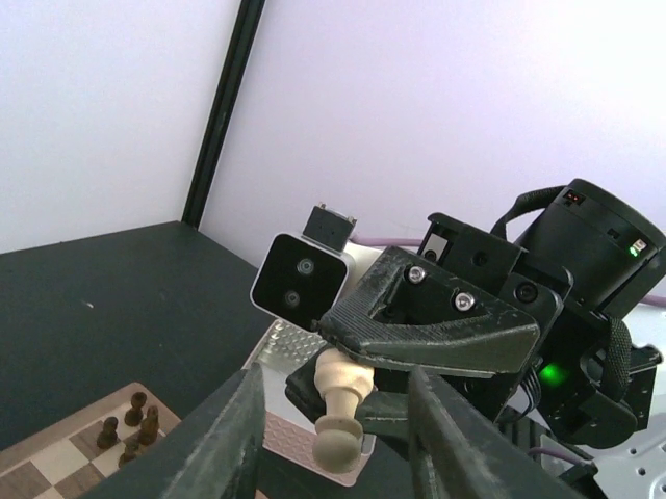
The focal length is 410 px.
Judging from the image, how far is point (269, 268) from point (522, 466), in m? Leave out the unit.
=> 0.163
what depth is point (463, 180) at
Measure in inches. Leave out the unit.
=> 26.1
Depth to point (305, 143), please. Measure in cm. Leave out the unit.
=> 76.3
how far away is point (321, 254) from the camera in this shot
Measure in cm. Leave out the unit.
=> 20.0
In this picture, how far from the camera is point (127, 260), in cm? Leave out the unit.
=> 65.7
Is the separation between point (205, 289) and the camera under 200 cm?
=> yep
